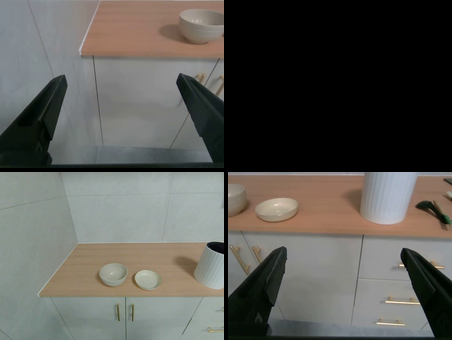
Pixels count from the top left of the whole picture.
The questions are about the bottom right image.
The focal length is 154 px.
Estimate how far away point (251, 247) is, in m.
0.525
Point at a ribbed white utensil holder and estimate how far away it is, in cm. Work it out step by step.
Pixel: (387, 195)
Edge pixels: (362, 193), (410, 199)
Size in the image = sqrt((410 - 362)^2 + (199 - 193)^2) = 48 px
Actual size ≈ 13.1 cm
Depth = focal length * actual size / size in the image = 154 * 13.1 / 48 = 42.0 cm
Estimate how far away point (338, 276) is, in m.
0.601
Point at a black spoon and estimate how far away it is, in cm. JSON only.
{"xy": [425, 205], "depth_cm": 51.0}
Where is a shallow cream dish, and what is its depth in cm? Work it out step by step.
Pixel: (276, 210)
Edge pixels: (256, 214), (298, 205)
Size in the image = sqrt((298 - 256)^2 + (214 - 205)^2) = 43 px
Actual size ≈ 13.5 cm
Depth = focal length * actual size / size in the image = 154 * 13.5 / 43 = 48.3 cm
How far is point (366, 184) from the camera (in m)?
0.431
